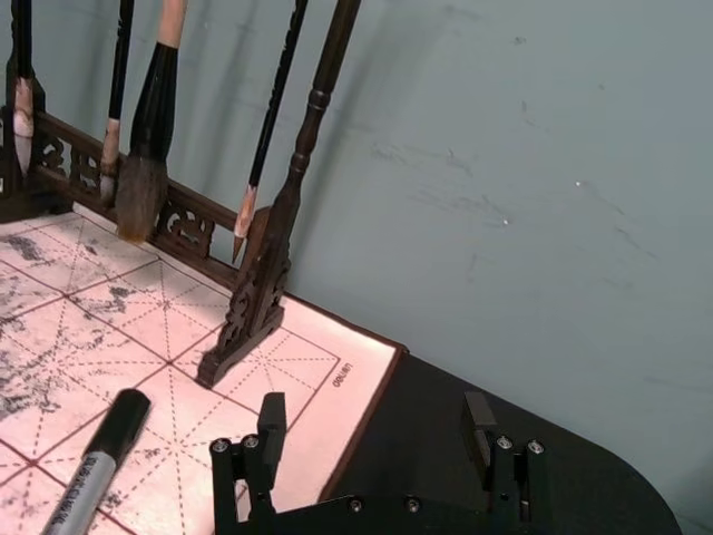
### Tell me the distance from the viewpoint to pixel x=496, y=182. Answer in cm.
about 36.7 centimeters

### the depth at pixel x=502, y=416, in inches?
about 15.2 inches

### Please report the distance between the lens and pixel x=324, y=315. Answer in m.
about 0.433 meters

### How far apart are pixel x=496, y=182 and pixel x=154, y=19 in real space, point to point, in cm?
about 34.8 centimeters

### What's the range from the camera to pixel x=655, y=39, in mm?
about 308 millimeters

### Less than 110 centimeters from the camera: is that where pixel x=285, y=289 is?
yes

